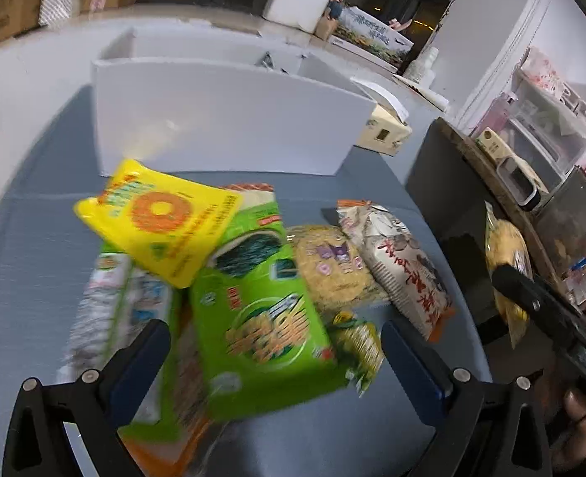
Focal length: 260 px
From the camera, how far is the green-white packet seen at <115, 303>? -> around 123 mm
Is there a green snack bag in view? True or false? -> true
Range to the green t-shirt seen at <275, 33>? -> I don't see any green t-shirt in this image.
Depth reading at the white box seen at <220, 128>? -> around 215 mm
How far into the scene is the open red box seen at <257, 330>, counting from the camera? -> I'd need a view that shows the open red box, and this one doesn't.
white-and-orange bag visible? True or false? -> true
